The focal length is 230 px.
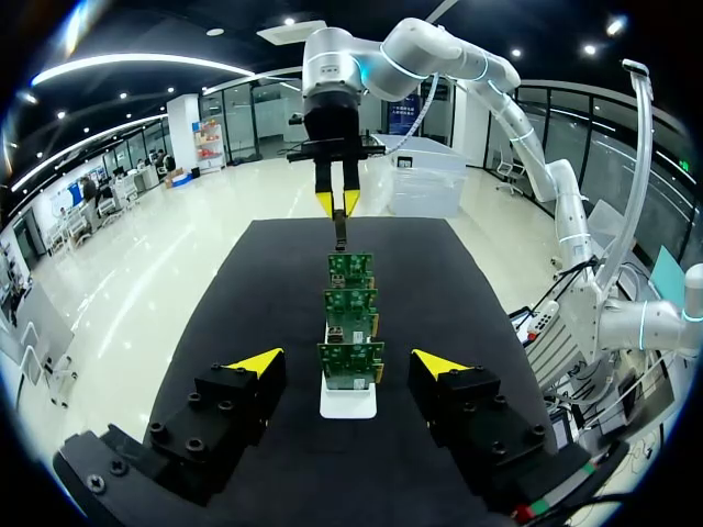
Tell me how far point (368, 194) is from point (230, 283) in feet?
8.80

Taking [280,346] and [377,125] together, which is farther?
[377,125]

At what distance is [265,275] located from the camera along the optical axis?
0.53m

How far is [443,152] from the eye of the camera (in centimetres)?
217.2

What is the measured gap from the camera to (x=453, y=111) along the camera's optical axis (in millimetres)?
4189

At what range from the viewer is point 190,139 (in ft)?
13.33

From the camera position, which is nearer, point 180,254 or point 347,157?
point 347,157

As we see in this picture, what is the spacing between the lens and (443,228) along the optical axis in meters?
0.73

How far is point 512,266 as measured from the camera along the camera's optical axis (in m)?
1.84

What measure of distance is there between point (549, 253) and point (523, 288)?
1061 millimetres

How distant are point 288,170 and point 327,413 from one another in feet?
15.29

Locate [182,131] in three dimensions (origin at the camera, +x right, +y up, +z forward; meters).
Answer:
(-4.300, 3.428, 3.851)

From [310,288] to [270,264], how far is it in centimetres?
14.8

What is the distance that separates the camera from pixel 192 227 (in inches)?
97.77

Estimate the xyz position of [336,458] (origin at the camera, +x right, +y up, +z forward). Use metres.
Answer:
(-0.023, -0.253, 0.229)

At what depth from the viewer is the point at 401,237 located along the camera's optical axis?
67.7 cm

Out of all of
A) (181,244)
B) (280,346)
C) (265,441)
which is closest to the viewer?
(265,441)

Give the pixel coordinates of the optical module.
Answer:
(342,231)
